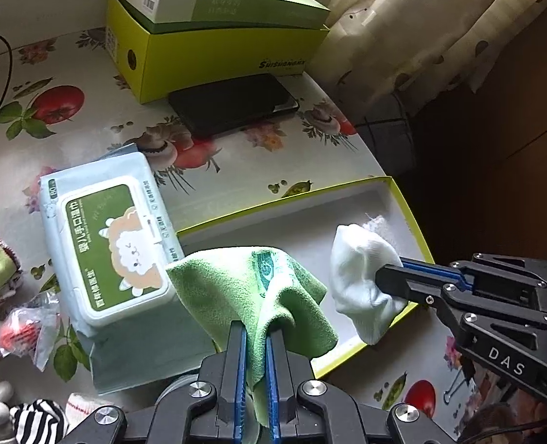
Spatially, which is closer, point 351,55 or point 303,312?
point 303,312

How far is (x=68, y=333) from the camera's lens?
18.6 cm

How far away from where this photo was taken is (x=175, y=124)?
0.31 meters

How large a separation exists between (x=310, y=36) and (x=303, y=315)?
1.303 feet

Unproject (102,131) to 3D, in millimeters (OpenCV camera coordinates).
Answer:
(-179, -102, 272)

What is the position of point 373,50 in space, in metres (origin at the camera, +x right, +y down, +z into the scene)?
(0.176, -0.299, 0.436)

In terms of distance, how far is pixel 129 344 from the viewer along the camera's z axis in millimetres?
167

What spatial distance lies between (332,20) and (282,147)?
28.7 cm

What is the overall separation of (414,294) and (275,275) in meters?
0.09

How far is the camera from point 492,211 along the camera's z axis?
0.81 m

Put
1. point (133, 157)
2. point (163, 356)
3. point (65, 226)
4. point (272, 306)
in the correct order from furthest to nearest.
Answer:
point (133, 157)
point (163, 356)
point (65, 226)
point (272, 306)

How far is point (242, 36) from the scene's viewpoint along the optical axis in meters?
0.30

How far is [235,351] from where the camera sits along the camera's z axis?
0.307ft

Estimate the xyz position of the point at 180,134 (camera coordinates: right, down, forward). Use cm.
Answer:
(-10.0, -9.8, 30.8)

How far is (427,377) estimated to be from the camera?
31.1 centimetres

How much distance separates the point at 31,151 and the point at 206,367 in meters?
0.29

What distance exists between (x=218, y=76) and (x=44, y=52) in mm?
264

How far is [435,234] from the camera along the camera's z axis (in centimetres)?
101.5

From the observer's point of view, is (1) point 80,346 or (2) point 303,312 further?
(1) point 80,346

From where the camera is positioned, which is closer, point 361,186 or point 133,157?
point 133,157

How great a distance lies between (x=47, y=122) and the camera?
0.25 m

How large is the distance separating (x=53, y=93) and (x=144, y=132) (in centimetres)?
14.2

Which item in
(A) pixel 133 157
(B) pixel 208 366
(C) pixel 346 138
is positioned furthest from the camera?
(C) pixel 346 138
